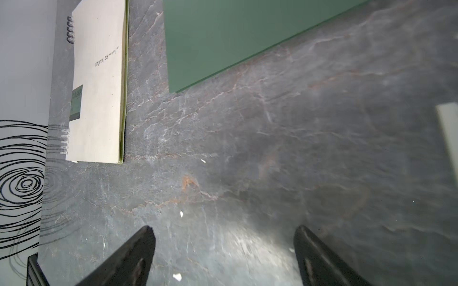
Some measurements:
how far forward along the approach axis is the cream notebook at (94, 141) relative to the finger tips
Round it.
about 15 centimeters
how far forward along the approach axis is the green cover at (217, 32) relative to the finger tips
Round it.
about 10 centimeters
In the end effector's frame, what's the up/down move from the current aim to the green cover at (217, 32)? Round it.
11 centimeters up
